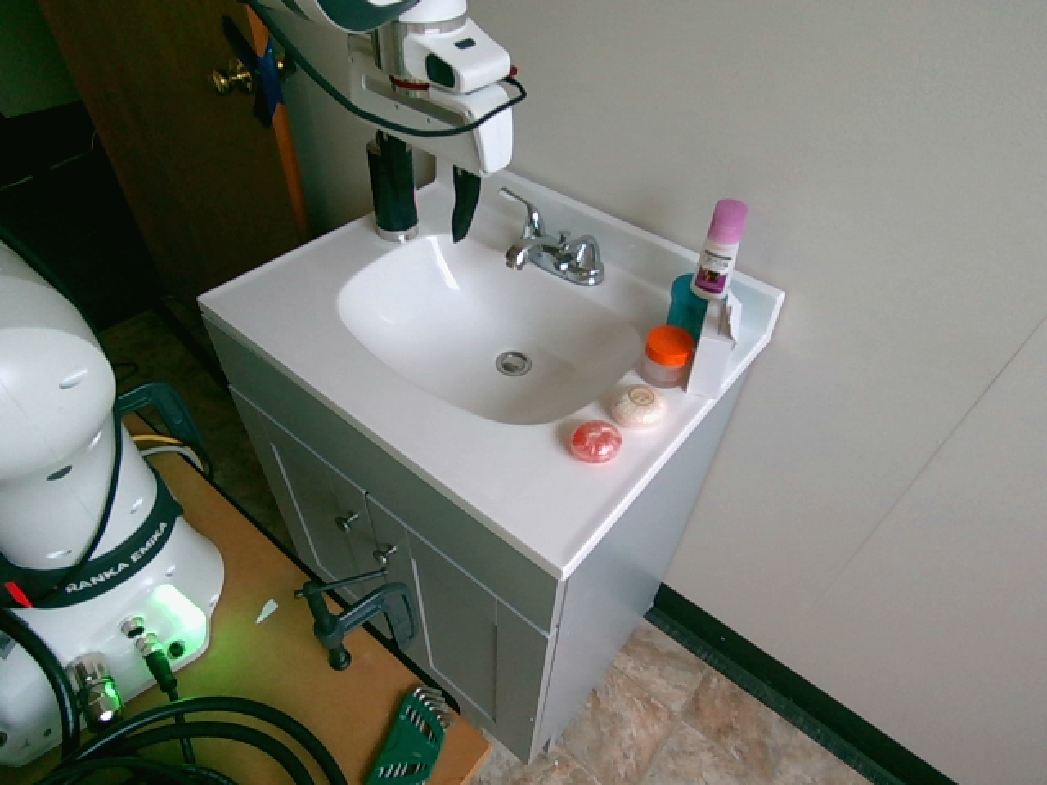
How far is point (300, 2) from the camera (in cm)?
47.0
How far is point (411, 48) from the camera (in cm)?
54.3
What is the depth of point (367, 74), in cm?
63.1
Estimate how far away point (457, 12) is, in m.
0.550
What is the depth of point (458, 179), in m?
0.633
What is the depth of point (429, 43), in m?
0.537
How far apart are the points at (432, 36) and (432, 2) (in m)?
0.025
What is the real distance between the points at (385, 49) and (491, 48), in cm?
9.2
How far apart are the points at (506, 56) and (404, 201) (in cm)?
21.7
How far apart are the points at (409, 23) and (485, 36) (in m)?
0.068
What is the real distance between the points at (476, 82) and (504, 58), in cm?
3.9
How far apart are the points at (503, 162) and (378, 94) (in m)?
0.150
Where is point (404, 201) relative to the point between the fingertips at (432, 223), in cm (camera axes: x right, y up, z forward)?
-3.2, 2.6, 0.8
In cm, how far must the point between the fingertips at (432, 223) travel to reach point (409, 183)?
5.1
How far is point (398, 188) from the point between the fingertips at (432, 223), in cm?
5.1
